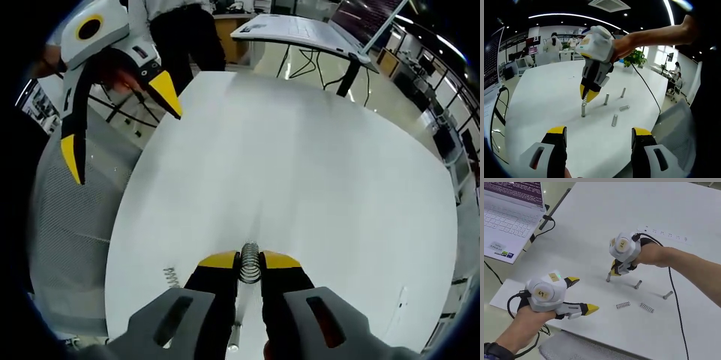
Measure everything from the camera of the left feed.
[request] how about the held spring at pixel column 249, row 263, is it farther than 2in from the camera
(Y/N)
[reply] Y
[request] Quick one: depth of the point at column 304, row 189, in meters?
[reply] The point at column 304, row 189 is at a depth of 0.22m.
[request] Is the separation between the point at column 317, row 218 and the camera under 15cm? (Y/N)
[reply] N
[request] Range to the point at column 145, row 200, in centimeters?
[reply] Relative to the camera, the point at column 145, row 200 sits at a depth of 21cm.
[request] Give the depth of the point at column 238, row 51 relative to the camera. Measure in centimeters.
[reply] From the lens, the point at column 238, row 51 is about 149cm away.
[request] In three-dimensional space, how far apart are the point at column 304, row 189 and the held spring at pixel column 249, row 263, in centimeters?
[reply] Taking depth into account, the point at column 304, row 189 and the held spring at pixel column 249, row 263 are 15cm apart.
